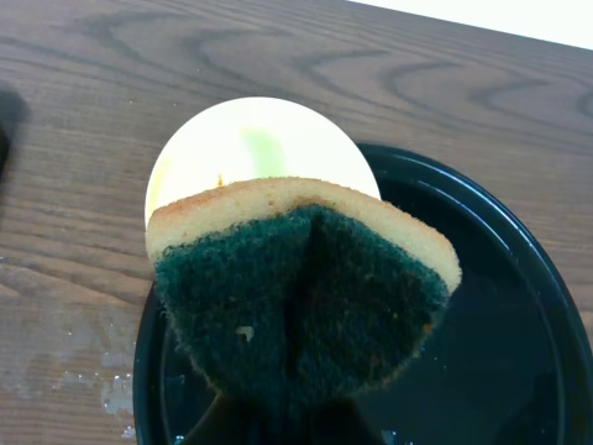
[request] How far is the spot at pixel 215,246 from me, looking through this camera (mm)?
[reply] ~66 mm
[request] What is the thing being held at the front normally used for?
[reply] It is normally used for scrubbing and washing dishes.
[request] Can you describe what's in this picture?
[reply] A close-up view from above shows a sponge with a dark green scouring side, pinched so that it folds in the middle. Behind it are a white round item and a large dark round dish or tray. They rest on a brown wood-grain surface with a bright white area at the top corner.
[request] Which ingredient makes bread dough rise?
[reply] Usually yeast
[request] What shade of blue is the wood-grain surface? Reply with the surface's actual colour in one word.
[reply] Brown
[request] What's the camera depth reading for the sponge at 303,297 (mm)?
[reply] ~73 mm
[request] Give me the depth of the spot at pixel 586,114. Measure in mm.
[reply] ~473 mm
